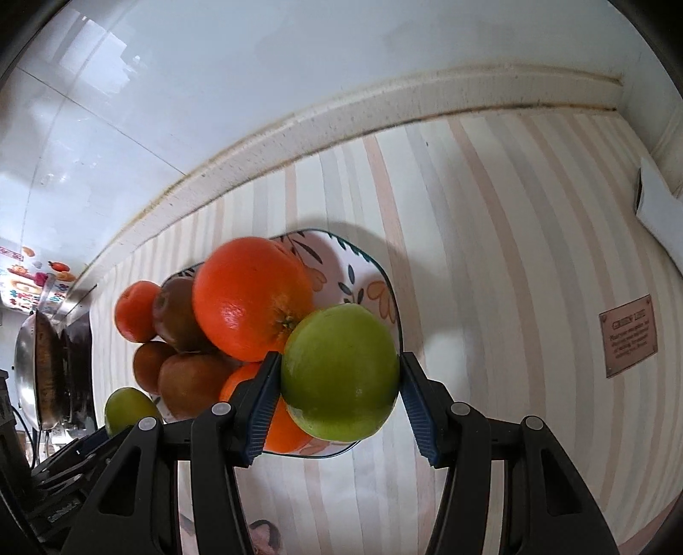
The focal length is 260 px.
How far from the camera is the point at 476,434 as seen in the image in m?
0.061

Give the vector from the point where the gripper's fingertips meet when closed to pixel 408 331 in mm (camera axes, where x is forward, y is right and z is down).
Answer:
(43, 46, -9)

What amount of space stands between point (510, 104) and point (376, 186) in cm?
17.6

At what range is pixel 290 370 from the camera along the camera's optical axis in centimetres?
10.2

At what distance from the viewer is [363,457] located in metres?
0.161

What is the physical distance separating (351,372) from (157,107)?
262mm

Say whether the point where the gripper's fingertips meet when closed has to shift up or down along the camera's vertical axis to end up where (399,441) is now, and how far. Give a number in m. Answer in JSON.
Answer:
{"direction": "down", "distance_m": 0.066}

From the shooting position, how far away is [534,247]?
0.150 metres

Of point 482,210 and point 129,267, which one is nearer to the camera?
point 482,210

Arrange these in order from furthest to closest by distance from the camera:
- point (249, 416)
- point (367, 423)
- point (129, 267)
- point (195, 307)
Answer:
point (129, 267) → point (195, 307) → point (367, 423) → point (249, 416)

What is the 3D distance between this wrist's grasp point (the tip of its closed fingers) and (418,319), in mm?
69

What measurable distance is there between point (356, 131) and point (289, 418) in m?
0.243

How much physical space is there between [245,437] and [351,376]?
0.044 m

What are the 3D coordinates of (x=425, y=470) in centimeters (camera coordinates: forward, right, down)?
(14.3, 6.0, 12.3)

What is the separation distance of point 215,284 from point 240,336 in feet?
0.104

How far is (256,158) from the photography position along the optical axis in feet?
0.780

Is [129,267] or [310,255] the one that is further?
[129,267]

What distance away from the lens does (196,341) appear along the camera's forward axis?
181 millimetres

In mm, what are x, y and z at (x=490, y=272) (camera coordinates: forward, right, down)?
(160, 103, -12)

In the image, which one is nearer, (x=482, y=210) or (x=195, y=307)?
(x=195, y=307)

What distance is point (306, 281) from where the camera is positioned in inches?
5.95

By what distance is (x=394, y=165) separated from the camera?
8.04 inches

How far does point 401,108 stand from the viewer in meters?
0.196

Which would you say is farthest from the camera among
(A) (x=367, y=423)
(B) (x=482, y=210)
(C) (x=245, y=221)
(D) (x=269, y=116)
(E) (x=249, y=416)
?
(C) (x=245, y=221)

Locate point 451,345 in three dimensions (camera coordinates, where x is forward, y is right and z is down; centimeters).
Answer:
(16.0, 7.4, 3.6)

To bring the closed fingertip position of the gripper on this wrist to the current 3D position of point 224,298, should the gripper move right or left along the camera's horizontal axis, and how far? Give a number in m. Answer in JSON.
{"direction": "left", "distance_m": 0.062}

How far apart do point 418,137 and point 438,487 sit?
283mm
